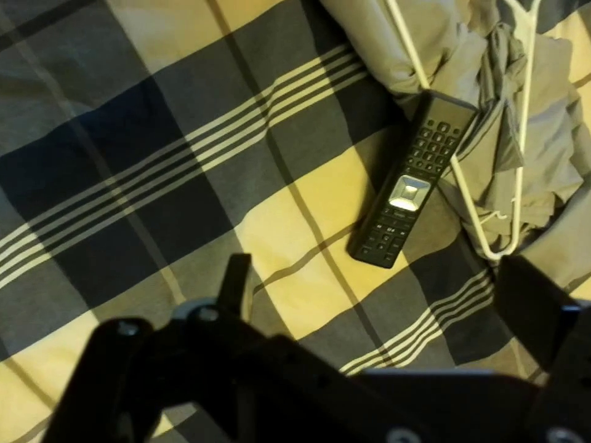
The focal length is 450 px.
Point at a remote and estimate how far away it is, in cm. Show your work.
Position in the image: (443, 119)
Opposite edges: (370, 263), (452, 97)
Apparent size = sqrt((452 - 370)^2 + (263 - 97)^2) = 185 px
True size ≈ 18.4 cm
Distance from the camera = focal length * true size / apparent size = 450 * 18.4 / 185 = 44.8 cm
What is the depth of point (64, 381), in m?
0.424
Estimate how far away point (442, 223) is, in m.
0.516
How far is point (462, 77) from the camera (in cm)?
42.9
